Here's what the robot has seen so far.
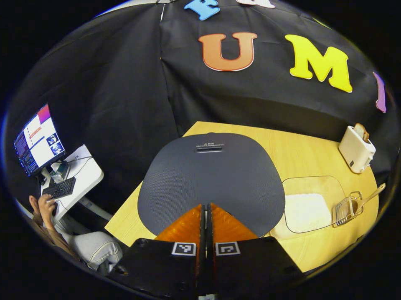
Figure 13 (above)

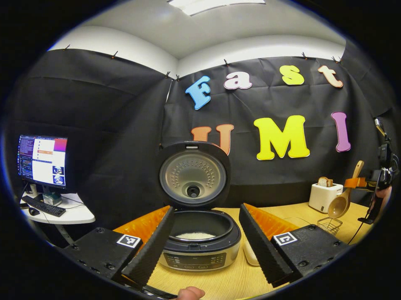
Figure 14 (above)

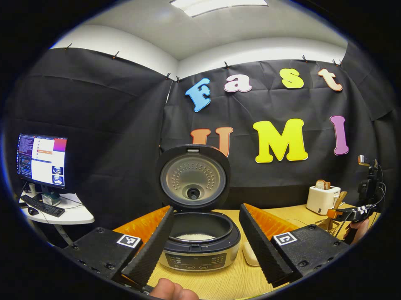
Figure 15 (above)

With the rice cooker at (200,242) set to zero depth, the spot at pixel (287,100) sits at forty-five centimetres.
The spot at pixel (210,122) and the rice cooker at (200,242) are eighty-six centimetres apart.
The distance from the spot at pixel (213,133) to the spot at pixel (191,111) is thirty centimetres.
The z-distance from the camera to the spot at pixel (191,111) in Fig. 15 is one hundred three centimetres.
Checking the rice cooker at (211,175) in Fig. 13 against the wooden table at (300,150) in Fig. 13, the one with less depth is the rice cooker.
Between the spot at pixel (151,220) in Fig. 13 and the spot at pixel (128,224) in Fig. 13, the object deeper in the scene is the spot at pixel (128,224) in Fig. 13.
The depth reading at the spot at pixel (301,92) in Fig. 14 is fifty-nine centimetres.
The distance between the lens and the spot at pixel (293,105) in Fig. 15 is sixty-four centimetres.
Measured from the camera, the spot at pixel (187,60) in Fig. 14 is one hundred fifty centimetres away.
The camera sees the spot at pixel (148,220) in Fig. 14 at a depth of ten centimetres.
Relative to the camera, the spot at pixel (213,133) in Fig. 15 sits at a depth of ninety-two centimetres.
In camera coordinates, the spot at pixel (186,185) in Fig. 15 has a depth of thirty-nine centimetres.
